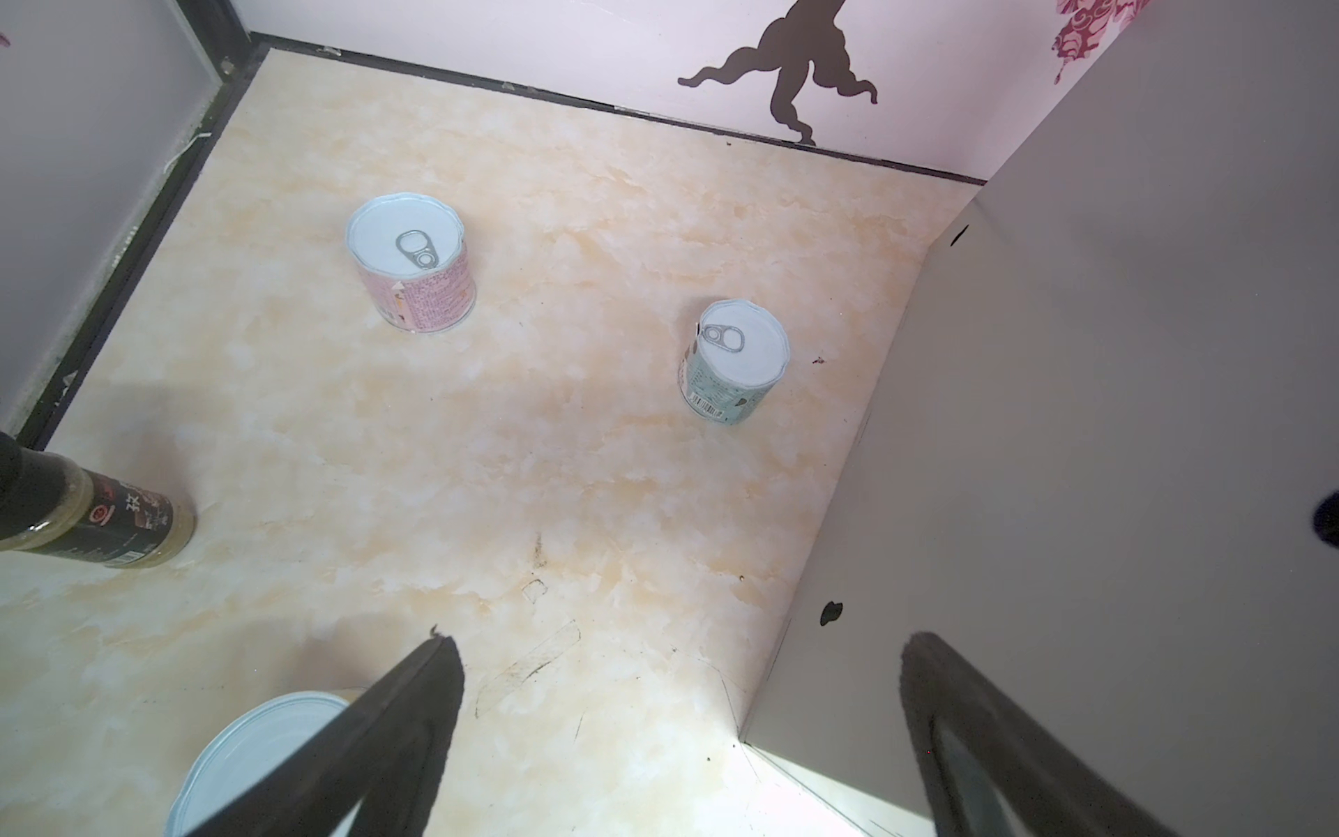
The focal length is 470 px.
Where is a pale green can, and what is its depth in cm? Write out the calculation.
Position in the image: (737, 364)
Endpoints: (691, 344), (778, 381)
Size in pixels = sqrt((778 - 691)^2 + (381 - 344)^2) = 95 px
Real size ≈ 6.9 cm
Distance = focal length * real size / size in pixels = 470 * 6.9 / 95 = 34.1 cm
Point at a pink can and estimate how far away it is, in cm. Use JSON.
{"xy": [413, 263], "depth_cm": 31.9}
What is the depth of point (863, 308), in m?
0.488
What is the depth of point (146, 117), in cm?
40.3
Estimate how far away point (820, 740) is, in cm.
21.9
